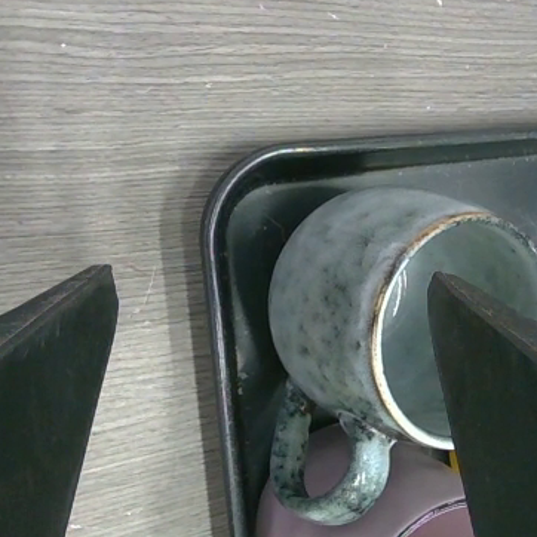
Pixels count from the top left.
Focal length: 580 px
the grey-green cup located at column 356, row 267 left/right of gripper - Right
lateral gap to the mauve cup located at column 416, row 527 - 4.7 centimetres to the right
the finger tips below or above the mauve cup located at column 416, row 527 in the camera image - Above
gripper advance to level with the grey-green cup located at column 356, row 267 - 2.3 centimetres
